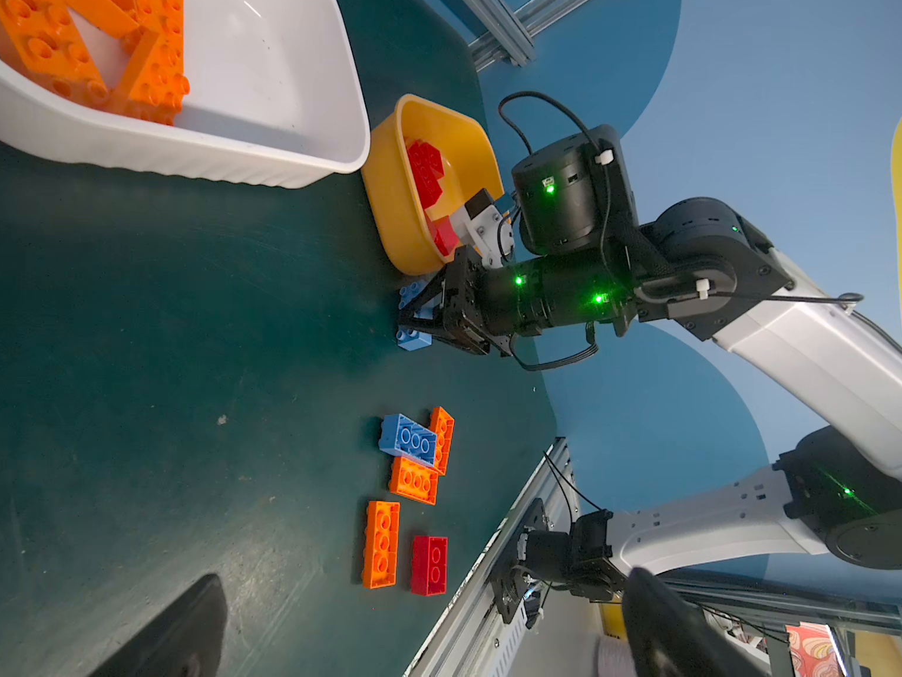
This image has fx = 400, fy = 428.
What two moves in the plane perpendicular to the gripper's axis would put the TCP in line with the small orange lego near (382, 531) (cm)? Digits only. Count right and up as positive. [-3.7, -20.0]
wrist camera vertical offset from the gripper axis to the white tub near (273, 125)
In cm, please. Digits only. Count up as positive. 9.2
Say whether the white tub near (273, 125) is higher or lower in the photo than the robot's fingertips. higher
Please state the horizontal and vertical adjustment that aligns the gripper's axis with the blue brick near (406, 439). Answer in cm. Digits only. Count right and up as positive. [-1.8, -15.4]
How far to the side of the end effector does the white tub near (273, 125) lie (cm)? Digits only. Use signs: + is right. -12.1
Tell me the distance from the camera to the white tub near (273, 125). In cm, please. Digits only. 31.5
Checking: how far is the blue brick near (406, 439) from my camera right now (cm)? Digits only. 37.3
